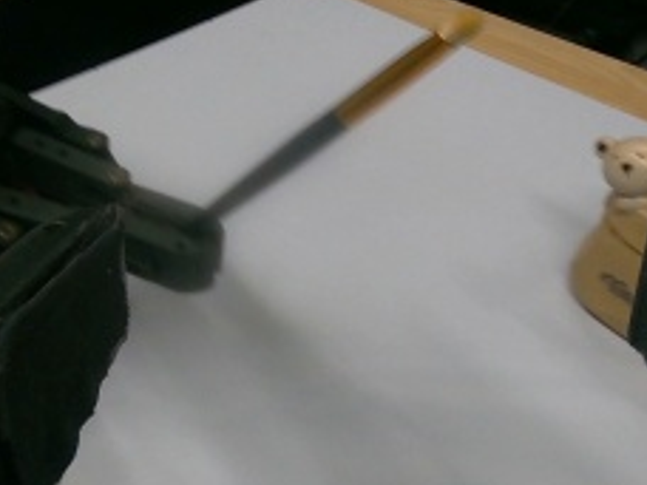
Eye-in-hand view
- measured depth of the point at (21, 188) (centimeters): 23
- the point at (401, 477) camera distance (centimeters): 27
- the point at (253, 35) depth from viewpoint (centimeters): 57
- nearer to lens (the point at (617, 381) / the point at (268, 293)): point at (617, 381)
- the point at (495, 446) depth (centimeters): 28
